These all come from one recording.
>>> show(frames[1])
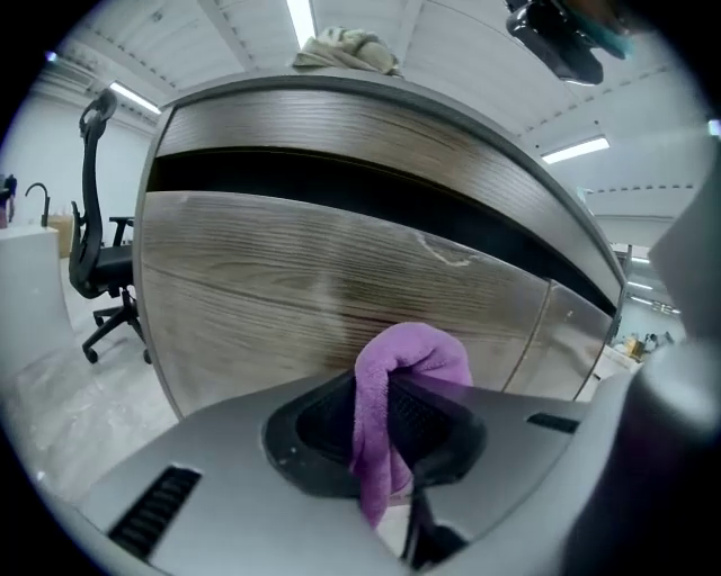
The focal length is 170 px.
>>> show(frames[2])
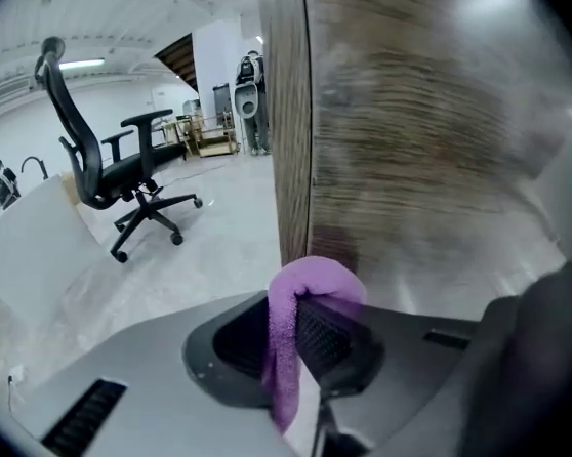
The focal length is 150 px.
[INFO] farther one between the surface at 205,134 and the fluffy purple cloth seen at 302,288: The surface at 205,134.
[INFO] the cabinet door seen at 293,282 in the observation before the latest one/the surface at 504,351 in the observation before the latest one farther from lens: The surface at 504,351 in the observation before the latest one.
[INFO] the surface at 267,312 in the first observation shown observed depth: 9.8 cm.
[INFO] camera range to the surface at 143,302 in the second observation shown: 44.7 cm.
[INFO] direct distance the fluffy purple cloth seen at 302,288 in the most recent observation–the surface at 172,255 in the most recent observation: 80.0 cm.
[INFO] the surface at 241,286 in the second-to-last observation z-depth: 9.3 cm.
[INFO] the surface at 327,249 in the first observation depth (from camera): 9.3 cm.
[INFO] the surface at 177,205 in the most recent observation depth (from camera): 105.7 cm.
